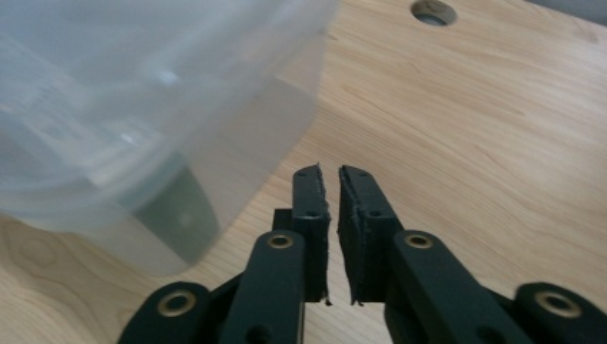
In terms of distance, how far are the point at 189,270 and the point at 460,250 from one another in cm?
16.5

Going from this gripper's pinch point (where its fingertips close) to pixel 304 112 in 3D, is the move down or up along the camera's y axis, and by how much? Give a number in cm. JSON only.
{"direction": "up", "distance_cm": 4.8}

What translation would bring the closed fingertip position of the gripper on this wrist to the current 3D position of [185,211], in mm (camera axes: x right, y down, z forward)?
(-64, 12, 33)

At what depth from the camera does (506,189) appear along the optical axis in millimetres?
220

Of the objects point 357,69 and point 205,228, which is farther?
point 357,69

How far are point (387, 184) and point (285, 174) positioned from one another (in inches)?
2.81

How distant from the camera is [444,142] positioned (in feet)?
0.786

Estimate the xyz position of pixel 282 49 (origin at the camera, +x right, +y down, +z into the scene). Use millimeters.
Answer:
(-9, -57, 146)

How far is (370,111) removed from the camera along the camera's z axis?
9.98 inches

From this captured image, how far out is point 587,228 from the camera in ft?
0.677

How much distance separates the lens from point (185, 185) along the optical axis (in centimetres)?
13.5

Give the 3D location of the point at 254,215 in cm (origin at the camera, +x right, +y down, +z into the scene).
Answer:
(-3.2, 2.8, 20.1)

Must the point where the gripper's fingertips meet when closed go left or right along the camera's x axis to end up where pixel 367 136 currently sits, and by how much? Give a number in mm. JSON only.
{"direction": "right", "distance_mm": 40}

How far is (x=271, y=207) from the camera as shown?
0.205 m

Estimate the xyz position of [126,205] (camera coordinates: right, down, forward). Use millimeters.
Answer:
(-60, 12, 105)

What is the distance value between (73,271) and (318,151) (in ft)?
0.552

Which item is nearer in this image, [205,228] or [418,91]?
[205,228]

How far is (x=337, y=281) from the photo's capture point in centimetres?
18.1

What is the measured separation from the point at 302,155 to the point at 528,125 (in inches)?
7.44

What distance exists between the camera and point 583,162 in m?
0.235

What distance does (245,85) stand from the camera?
0.138 metres

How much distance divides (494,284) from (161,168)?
0.193 meters

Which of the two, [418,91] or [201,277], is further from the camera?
[418,91]

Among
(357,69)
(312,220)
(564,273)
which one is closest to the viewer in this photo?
(312,220)

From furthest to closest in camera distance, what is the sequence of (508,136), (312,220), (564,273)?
(508,136), (564,273), (312,220)

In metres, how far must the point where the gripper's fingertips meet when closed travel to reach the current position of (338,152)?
0.121

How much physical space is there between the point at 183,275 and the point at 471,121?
0.241 m
